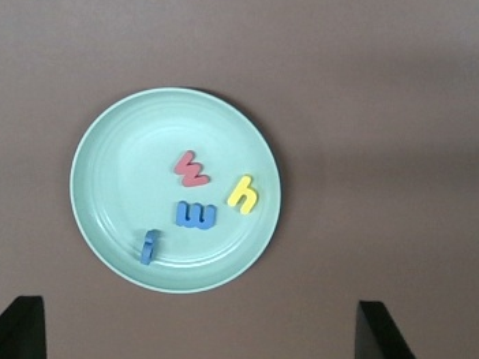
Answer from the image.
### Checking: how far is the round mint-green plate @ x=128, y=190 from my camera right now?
about 20.5in

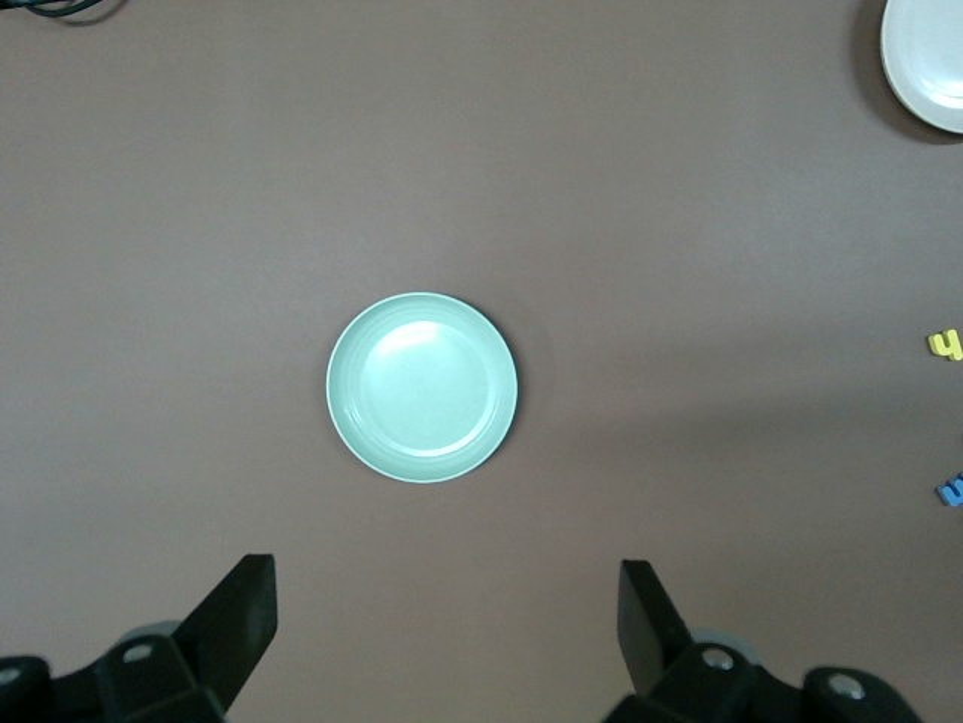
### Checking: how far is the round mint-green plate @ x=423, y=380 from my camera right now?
about 24.7in

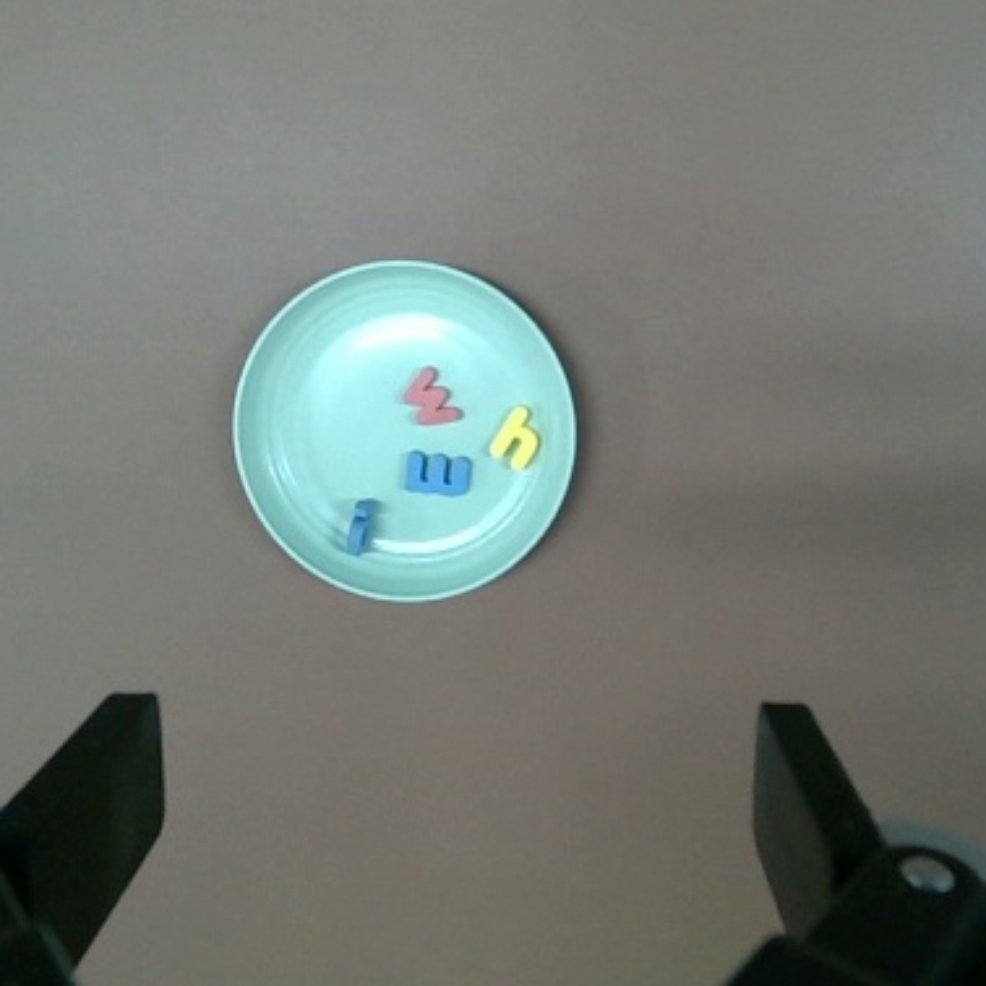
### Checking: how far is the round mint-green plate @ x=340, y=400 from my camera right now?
about 23.8in

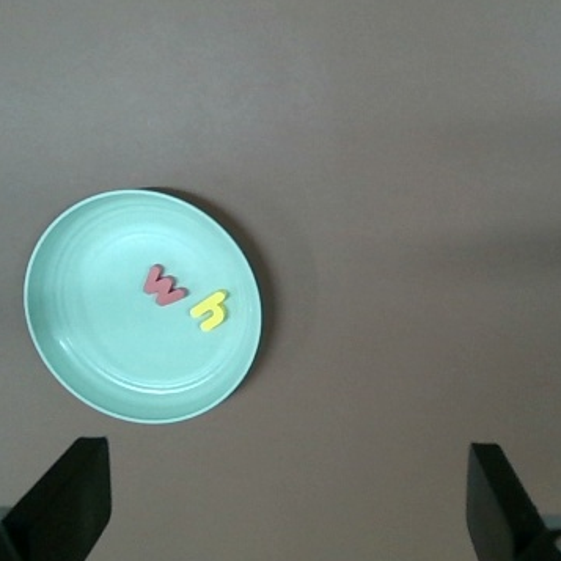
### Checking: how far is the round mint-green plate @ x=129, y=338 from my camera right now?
about 20.7in

